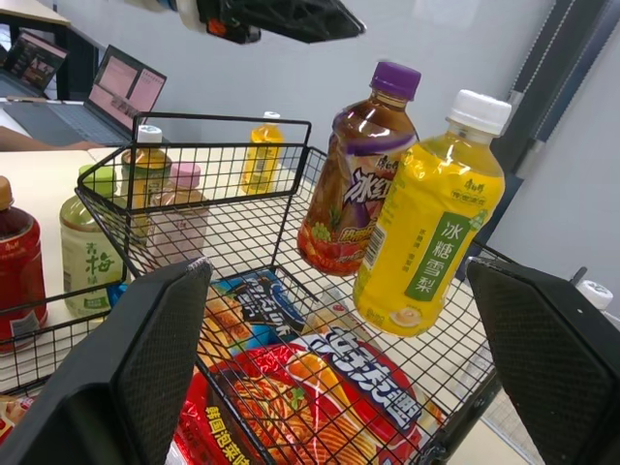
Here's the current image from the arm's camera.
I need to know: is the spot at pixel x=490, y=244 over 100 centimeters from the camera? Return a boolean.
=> false
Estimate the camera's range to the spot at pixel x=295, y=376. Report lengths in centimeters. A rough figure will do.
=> 27 centimeters
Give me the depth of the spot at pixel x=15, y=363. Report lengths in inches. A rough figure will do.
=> 12 inches
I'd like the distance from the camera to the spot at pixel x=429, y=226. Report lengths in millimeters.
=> 207 millimeters
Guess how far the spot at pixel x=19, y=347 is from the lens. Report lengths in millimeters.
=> 320 millimeters
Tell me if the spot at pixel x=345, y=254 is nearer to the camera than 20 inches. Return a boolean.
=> true
